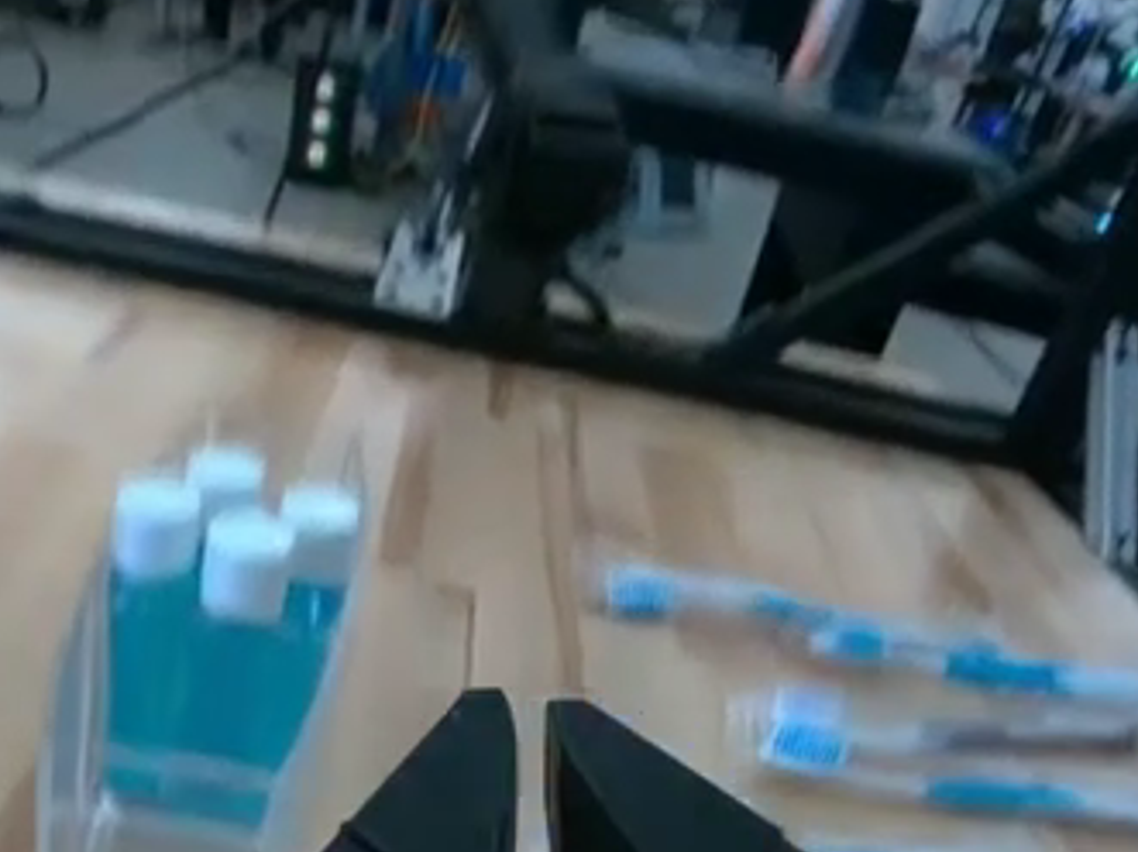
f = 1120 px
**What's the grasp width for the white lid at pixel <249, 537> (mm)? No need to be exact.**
21 millimetres.

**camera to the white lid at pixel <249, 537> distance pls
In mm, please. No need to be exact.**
287 millimetres.

